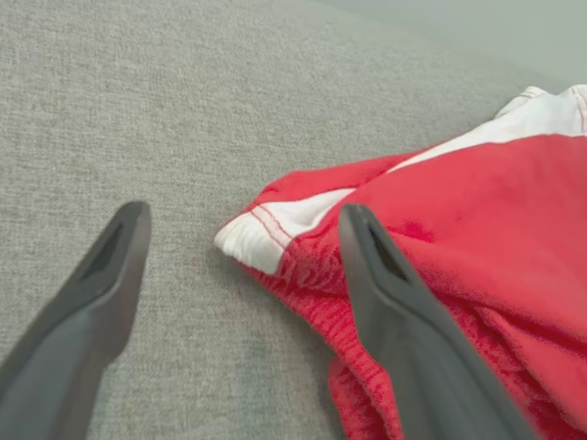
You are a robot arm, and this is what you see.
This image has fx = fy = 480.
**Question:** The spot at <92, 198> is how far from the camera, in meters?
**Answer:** 0.150m

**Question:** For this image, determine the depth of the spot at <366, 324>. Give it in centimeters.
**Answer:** 9.1cm

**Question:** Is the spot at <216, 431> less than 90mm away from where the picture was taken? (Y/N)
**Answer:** N

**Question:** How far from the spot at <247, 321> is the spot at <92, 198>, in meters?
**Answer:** 0.064m

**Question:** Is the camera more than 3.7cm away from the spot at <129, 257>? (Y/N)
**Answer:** Y

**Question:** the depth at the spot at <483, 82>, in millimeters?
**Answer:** 359mm

